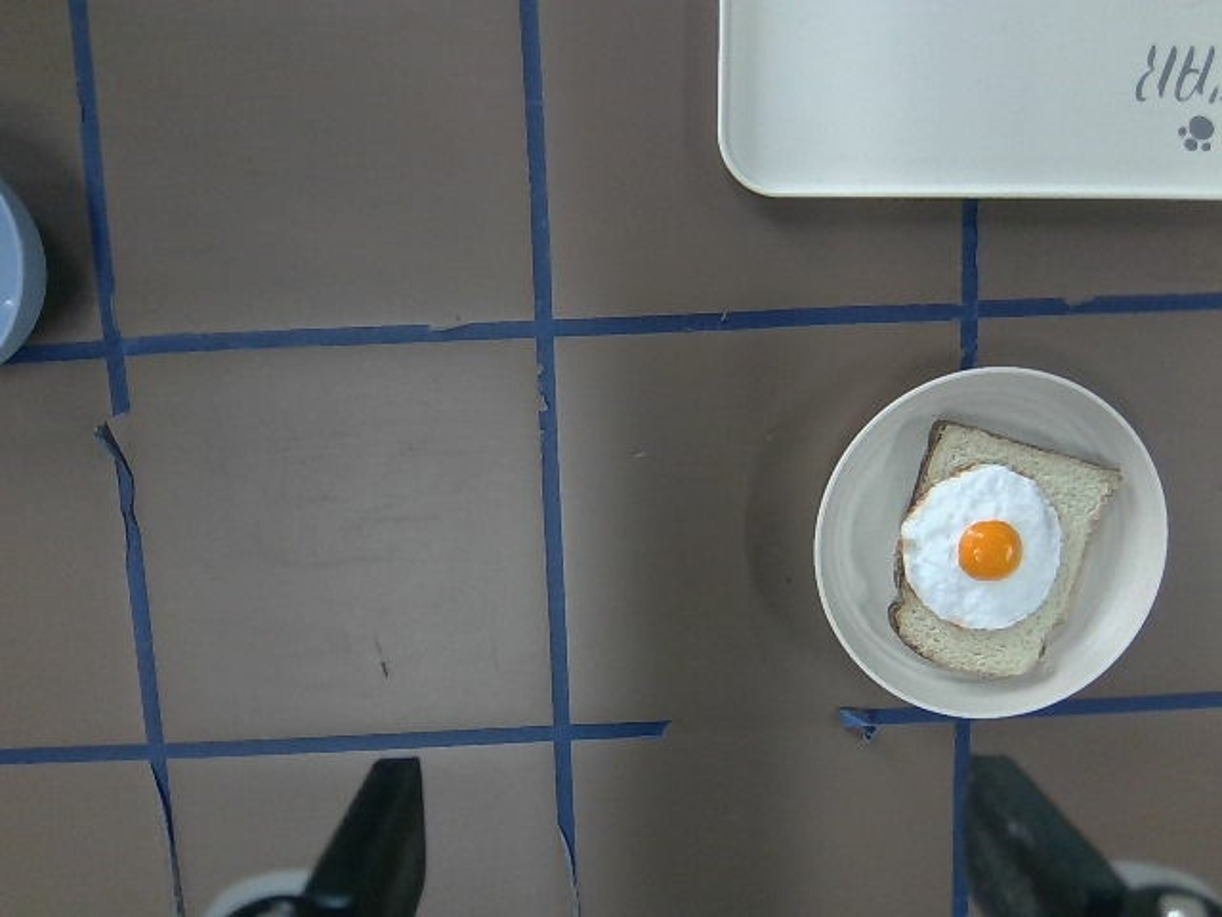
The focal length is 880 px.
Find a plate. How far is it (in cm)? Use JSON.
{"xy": [1028, 405], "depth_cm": 49.5}
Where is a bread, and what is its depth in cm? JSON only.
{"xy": [1075, 486], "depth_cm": 49.5}
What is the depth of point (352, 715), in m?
0.526
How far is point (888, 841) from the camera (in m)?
0.541
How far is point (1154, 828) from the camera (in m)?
0.543
